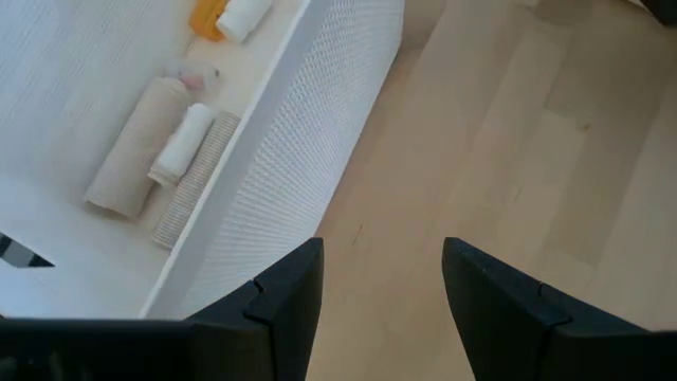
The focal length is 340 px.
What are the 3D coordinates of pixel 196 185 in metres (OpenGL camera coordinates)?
(-0.154, 0.008, -0.364)

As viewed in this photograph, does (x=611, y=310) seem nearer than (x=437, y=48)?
Yes

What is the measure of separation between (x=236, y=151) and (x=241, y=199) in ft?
0.104

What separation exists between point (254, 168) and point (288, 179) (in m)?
0.052

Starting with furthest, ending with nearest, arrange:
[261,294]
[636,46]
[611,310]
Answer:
[636,46]
[611,310]
[261,294]

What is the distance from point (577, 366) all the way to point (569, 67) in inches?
15.55

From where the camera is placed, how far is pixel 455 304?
9.3 cm

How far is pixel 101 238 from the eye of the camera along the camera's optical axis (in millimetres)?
365

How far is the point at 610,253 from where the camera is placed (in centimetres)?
30.1

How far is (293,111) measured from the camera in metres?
0.197

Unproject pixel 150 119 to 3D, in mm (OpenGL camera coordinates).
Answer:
(-214, 84, -382)

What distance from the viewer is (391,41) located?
35.2 cm

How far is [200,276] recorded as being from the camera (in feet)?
0.556

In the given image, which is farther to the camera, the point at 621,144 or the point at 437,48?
the point at 437,48

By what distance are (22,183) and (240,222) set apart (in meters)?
0.294

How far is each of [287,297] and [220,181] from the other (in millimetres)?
99

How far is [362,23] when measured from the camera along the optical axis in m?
0.249

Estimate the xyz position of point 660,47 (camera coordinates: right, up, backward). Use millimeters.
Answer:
(319, 146, -339)

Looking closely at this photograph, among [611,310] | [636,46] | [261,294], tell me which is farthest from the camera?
[636,46]

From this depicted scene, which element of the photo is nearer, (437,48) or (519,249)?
(519,249)

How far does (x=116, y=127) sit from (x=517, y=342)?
18.05 inches

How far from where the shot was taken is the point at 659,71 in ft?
1.092

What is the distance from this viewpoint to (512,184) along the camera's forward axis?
1.090 ft
